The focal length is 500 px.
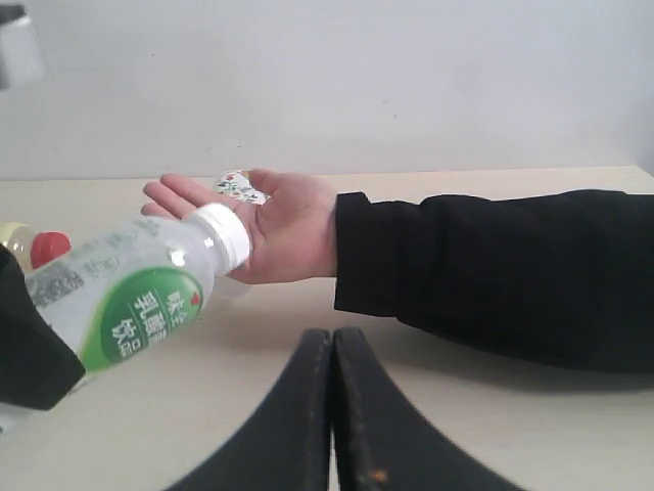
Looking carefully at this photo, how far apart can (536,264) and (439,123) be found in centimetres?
38.9

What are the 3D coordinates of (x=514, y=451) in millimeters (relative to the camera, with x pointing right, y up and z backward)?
(123, -147, -331)

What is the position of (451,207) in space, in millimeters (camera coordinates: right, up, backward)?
(84, 12, -336)

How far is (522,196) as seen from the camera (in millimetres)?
638

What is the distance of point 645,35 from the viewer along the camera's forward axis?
0.612m

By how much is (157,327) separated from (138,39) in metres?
0.495

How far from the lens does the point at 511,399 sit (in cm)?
36.8

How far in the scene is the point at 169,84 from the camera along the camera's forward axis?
63.9 cm

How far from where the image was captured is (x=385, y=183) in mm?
675

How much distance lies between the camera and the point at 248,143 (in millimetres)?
683

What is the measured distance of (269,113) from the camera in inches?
25.99

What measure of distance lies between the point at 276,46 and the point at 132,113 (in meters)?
0.208

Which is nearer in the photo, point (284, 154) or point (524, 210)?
point (524, 210)

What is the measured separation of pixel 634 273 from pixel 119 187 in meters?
0.601

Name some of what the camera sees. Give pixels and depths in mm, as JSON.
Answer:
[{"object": "bottle", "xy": [144, 292], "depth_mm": 219}, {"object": "black sleeve", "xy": [491, 277], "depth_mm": 319}]

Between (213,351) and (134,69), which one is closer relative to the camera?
(213,351)

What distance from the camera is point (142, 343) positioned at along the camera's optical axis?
220 mm

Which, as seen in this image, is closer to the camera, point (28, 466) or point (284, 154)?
point (28, 466)
